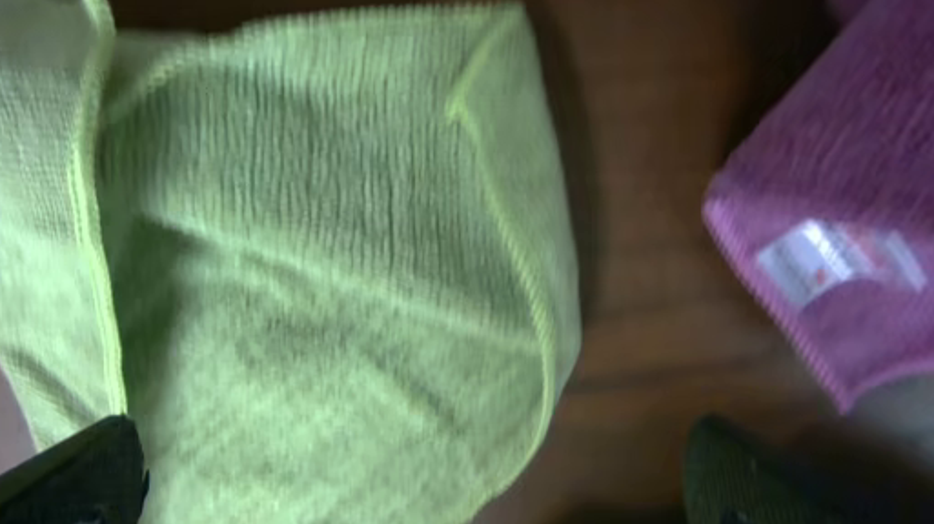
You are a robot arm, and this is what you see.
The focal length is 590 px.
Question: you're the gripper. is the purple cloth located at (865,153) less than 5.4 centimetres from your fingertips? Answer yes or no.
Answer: no

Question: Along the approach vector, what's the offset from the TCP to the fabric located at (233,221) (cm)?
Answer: 7

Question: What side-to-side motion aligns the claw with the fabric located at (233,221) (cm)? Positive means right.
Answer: -5

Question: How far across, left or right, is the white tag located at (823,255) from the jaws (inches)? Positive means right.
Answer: 5

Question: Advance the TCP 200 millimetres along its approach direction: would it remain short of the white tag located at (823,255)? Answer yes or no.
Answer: no

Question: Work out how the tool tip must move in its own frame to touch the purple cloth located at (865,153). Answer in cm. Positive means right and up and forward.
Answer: [9, 4, 5]

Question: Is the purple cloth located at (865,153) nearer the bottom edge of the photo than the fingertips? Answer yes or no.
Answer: no

